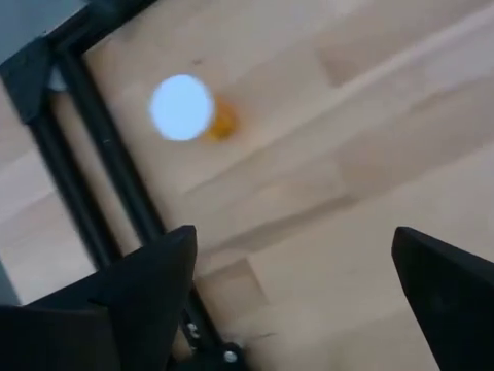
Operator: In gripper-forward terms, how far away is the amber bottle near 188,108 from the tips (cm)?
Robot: 13.7 cm
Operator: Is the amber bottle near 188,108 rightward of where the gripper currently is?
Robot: no
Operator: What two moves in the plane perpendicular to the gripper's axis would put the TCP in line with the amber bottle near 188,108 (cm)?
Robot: left by 6.2 cm, up by 2.9 cm
